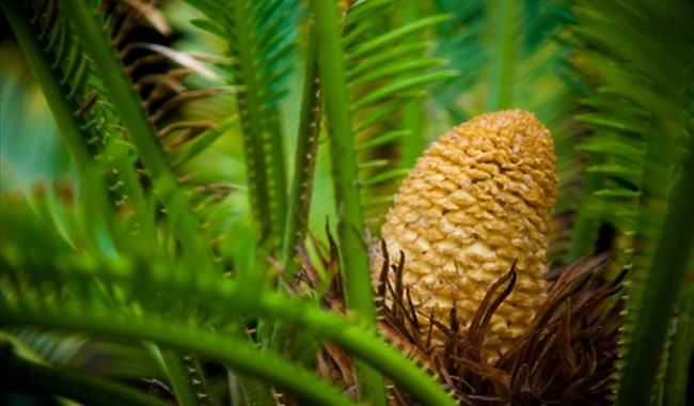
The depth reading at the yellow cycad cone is one hundred seventy centimetres.
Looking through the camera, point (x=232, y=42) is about one hundred eighty-eight centimetres away.
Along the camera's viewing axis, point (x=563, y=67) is two hundred twenty-three centimetres out.
